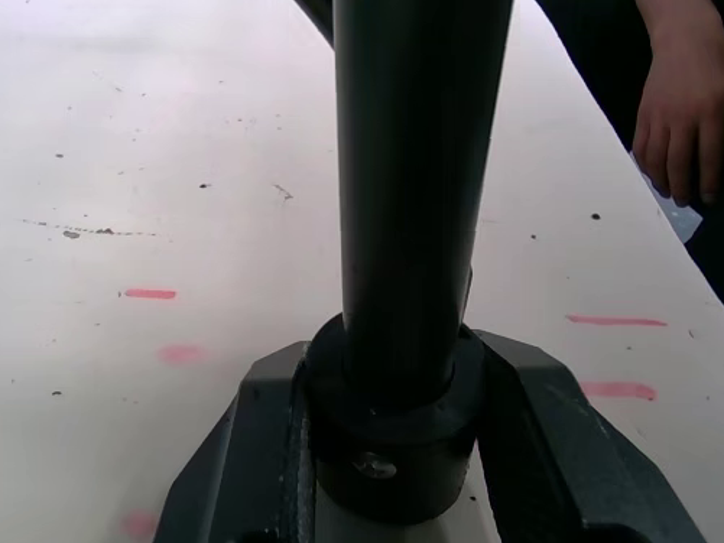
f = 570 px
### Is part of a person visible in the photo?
Yes, a hand

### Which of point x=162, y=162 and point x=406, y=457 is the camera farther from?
point x=162, y=162

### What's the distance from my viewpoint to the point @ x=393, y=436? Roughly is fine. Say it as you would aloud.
seven centimetres

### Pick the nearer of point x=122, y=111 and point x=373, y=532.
point x=373, y=532

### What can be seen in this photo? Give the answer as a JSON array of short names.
["black cylindrical object", "dark gripper fingers", "white surface", "red marks", "dark specks", "person's hand"]

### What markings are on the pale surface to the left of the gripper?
Red marks and small dark specks

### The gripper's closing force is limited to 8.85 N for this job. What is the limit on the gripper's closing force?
The closing force is limited to 8.85 N.

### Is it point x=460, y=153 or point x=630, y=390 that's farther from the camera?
point x=630, y=390

